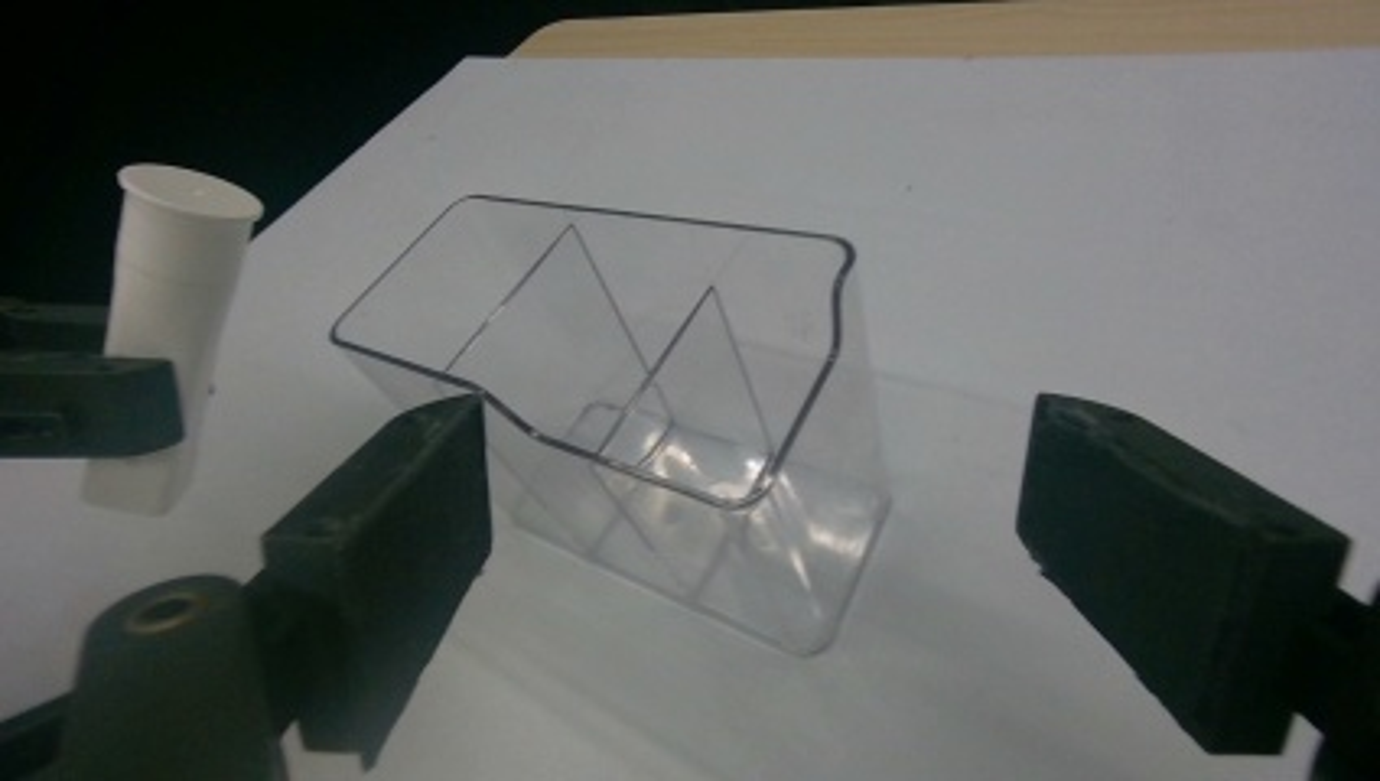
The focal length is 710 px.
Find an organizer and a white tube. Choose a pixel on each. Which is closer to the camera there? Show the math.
Organizer: at (652, 340), depth ≈ 22.8 cm
White tube: at (190, 216), depth ≈ 15.7 cm
Depths: 15.7 < 22.8
Closer: white tube
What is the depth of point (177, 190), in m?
0.163
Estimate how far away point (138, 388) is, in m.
0.161
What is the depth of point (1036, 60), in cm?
34.3
